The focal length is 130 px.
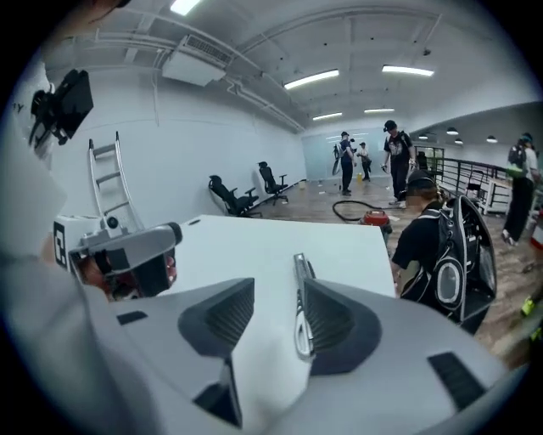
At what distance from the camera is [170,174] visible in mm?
1643

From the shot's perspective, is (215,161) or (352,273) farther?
(215,161)

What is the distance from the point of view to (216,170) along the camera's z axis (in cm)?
241.5

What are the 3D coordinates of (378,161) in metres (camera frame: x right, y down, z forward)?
(4.916, -2.540, 4.802)

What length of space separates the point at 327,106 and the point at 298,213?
5806mm

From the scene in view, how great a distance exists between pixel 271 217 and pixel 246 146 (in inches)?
79.06

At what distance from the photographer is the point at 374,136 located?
176.58 inches

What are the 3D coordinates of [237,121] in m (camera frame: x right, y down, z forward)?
(-0.947, -2.387, 2.804)

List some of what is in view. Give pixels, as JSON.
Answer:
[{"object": "knife", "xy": [301, 305]}]

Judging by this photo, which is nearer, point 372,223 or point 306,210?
point 372,223

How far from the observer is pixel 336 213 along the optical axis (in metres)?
2.45

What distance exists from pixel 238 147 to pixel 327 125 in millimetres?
4910

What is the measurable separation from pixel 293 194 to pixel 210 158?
9.372ft

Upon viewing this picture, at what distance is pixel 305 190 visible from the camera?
4576 mm

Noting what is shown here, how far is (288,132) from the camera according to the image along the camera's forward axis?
5.26m

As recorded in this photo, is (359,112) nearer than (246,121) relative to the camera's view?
No

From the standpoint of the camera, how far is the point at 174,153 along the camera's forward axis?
5.471 ft

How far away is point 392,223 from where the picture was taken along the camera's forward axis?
66.74 inches
